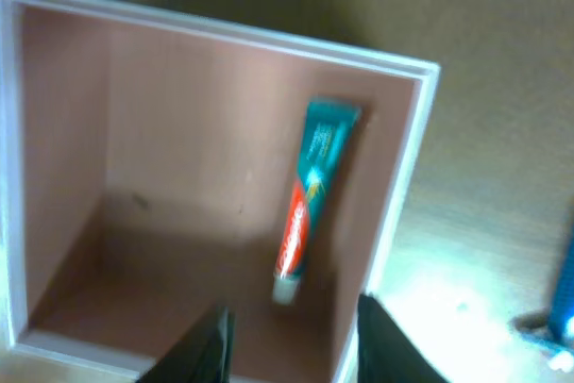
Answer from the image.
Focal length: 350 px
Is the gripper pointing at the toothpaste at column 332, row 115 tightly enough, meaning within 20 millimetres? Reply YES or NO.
NO
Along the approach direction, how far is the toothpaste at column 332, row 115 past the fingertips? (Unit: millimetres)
160 millimetres
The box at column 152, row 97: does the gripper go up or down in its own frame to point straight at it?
Up
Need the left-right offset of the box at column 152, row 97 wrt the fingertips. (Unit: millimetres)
Left 94 millimetres
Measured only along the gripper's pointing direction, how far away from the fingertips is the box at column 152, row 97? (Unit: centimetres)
18.1 centimetres
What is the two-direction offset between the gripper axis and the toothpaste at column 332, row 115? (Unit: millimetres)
Right 33 millimetres, up 21 millimetres
